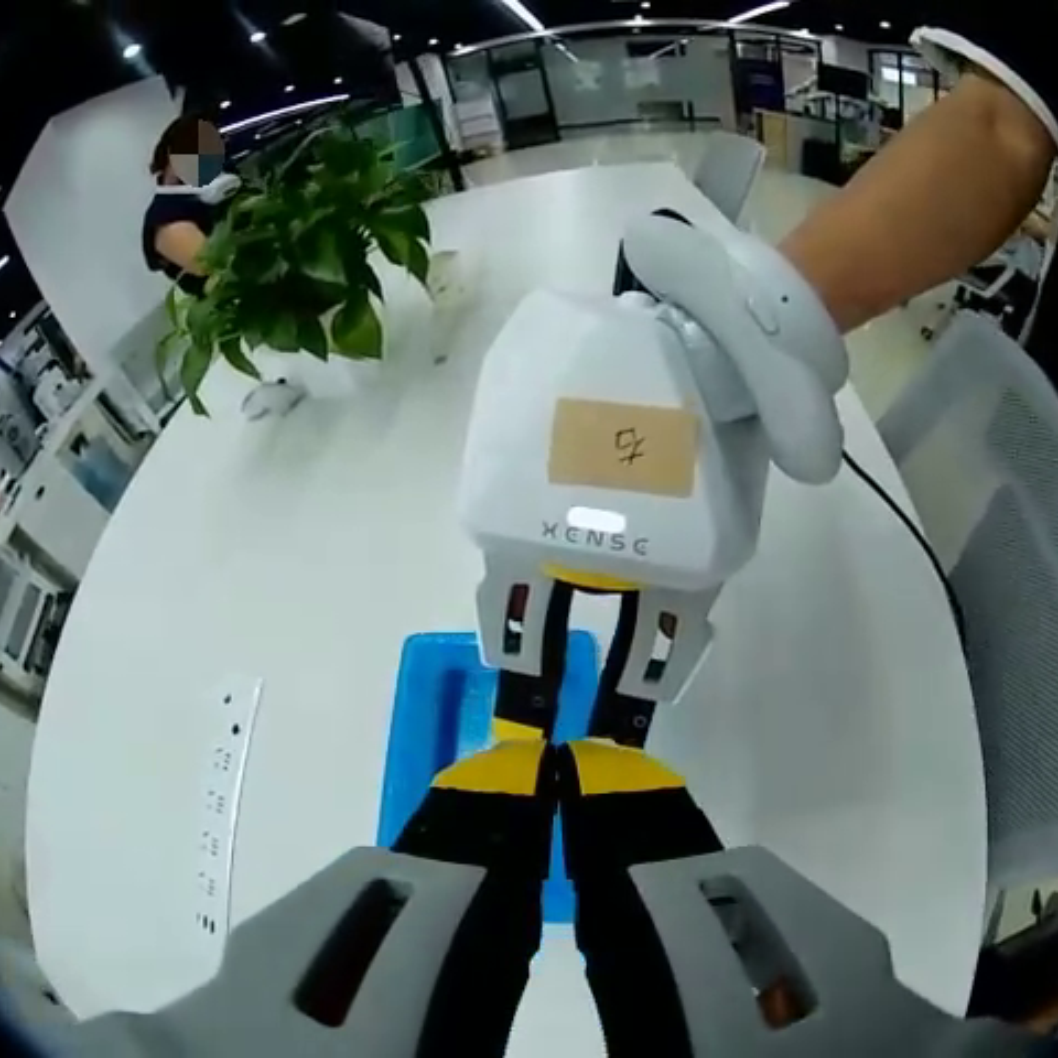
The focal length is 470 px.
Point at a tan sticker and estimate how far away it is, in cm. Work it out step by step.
Location: (605, 446)
Endpoints: (551, 440), (696, 454)
Size in the image = sqrt((696 - 551)**2 + (454 - 440)**2) = 146 px
Physical size ~ 2.6 cm
Distance = focal length * physical size / size in the image = 470 * 2.6 / 146 = 8.4 cm
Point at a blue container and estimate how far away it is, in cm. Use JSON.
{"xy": [444, 704], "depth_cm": 29.9}
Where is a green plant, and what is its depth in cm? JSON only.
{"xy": [292, 243], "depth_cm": 34.3}
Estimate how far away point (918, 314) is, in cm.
171.2
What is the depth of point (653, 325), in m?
0.08
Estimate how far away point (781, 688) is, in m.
0.27
